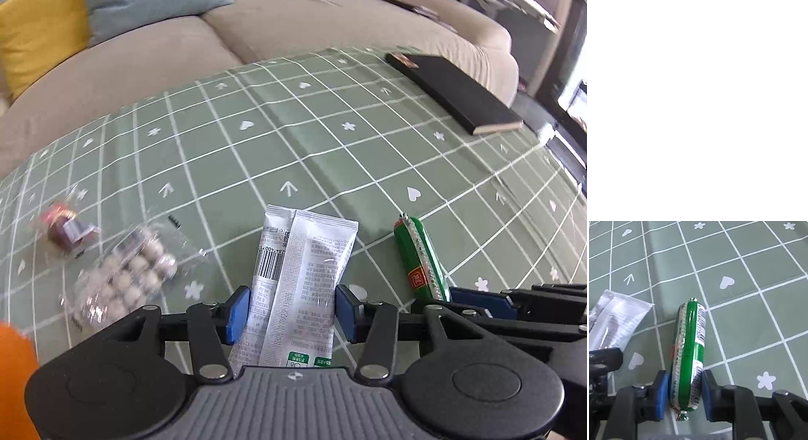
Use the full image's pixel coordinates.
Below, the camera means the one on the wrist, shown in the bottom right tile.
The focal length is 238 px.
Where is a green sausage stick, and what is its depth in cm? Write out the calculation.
Position in the image: (690, 354)
Edges: (672, 358), (703, 360)
Span in pixels = sqrt((703 - 672)^2 + (360 - 358)^2) = 31 px
Physical span: about 1.9 cm
Distance = focal length * physical span / span in pixels = 238 * 1.9 / 31 = 14.6 cm
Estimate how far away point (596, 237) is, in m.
0.324
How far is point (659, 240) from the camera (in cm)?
27.3
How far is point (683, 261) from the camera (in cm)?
24.1
